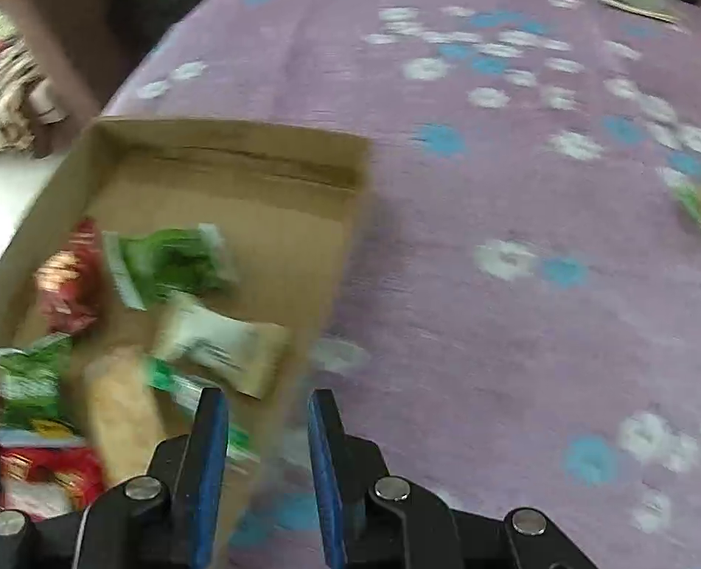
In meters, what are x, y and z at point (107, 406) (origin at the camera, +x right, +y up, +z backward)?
(-0.116, -0.060, -0.192)

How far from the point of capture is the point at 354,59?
0.994 ft

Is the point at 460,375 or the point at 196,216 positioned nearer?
the point at 460,375

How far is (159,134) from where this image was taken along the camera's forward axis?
0.257m

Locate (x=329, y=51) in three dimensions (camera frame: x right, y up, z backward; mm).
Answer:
(-10, 175, -312)

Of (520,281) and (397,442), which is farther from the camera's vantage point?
(520,281)

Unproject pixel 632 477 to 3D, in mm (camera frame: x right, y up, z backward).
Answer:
(129, -82, -160)

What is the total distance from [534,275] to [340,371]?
0.345ft

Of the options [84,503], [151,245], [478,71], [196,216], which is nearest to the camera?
[84,503]

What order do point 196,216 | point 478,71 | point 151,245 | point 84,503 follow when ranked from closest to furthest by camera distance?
point 84,503, point 151,245, point 196,216, point 478,71

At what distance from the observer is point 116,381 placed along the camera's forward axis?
0.198 meters

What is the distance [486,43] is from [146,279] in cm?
28.3

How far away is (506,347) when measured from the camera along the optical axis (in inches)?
7.79

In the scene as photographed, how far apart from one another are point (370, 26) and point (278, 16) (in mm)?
88

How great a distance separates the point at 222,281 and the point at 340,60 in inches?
7.49

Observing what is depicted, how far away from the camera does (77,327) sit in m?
0.209

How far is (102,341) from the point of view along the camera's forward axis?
22.2 cm

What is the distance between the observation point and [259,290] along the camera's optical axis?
0.742 ft

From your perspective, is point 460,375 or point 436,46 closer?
point 460,375

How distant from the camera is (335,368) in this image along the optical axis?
0.206 meters

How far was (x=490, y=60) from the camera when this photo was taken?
0.283 m

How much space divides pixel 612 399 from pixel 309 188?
0.631 ft

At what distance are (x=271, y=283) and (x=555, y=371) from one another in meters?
0.144
